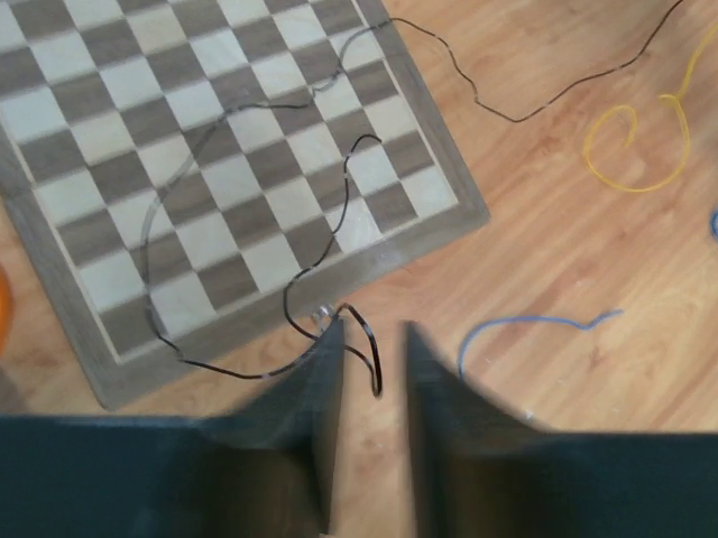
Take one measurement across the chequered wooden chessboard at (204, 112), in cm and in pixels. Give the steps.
Actual span ≈ 26.8 cm
Edges: (10, 206), (372, 32)
Apparent span = √((372 - 10)² + (206 - 32)²) = 402 px
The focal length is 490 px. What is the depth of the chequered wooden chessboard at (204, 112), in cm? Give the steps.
Distance = focal length × actual span / apparent span = 490 × 26.8 / 402 = 32.7 cm
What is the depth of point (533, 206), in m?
0.40
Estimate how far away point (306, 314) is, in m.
0.32
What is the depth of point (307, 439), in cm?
7.3
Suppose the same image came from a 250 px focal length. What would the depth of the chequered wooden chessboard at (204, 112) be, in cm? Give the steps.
Distance = focal length × actual span / apparent span = 250 × 26.8 / 402 = 16.7 cm
